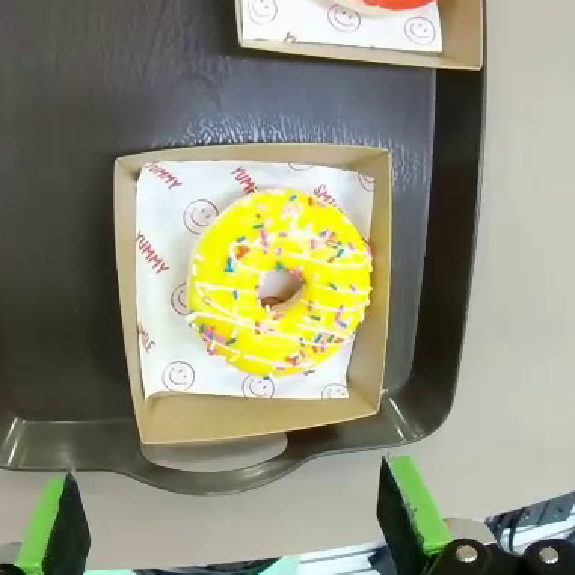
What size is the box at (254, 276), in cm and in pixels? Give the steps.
True size ≈ 15.1 cm
Edges: (251, 146), (259, 434)
Size in pixels = √((259 - 251)² + (434 - 146)²) = 288 px
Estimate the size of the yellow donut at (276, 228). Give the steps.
True size ≈ 9.2 cm
Edges: (279, 190), (279, 375)
Size in pixels = 375 - 190 = 185 px
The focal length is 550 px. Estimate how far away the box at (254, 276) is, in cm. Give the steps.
Depth = focal length × true size / size in pixels = 550 × 15.1 / 288 = 28.8 cm
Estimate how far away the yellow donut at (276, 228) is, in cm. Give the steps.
Depth = focal length × true size / size in pixels = 550 × 9.2 / 185 = 27.4 cm
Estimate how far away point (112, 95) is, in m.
0.260
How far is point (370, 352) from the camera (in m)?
0.294
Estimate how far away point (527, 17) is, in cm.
29.2
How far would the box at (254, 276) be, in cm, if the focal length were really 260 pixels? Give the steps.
Depth = focal length × true size / size in pixels = 260 × 15.1 / 288 = 13.6 cm
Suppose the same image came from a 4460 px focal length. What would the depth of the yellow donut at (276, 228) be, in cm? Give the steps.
Depth = focal length × true size / size in pixels = 4460 × 9.2 / 185 = 221.8 cm
